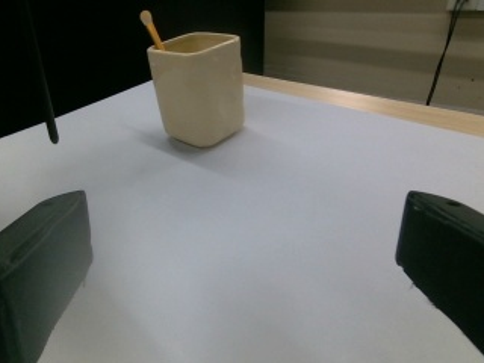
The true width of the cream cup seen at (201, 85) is 0.098 meters.
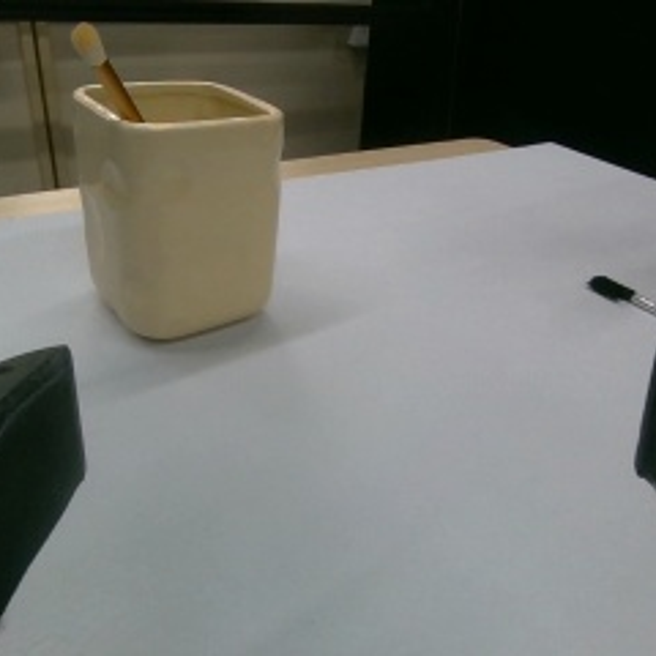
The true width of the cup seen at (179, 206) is 0.093 meters.
